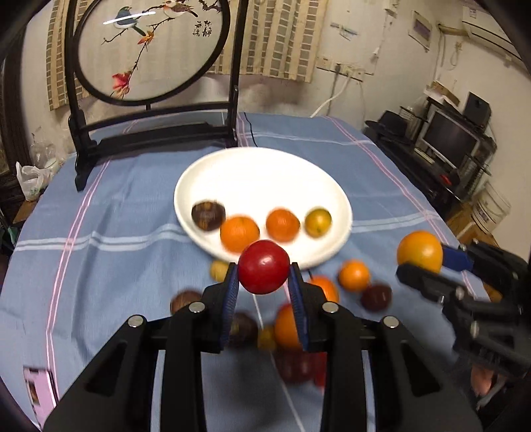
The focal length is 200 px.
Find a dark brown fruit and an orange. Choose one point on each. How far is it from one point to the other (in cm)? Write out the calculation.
Dark brown fruit: at (207, 213), depth: about 24.2 cm
Orange: at (238, 231), depth: about 21.8 cm
Offset in the image plane: about 4.6 cm
Depth offset = 24.2 - 21.8 = 2.4 cm
Total distance = sqrt(offset in the image plane^2 + depth offset^2) = sqrt(4.6^2 + 2.4^2) = 5.2 cm
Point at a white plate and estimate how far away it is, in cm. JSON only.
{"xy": [253, 182], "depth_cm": 34.2}
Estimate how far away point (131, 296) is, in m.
0.18
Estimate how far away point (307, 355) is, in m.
0.14
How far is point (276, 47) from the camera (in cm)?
65.3
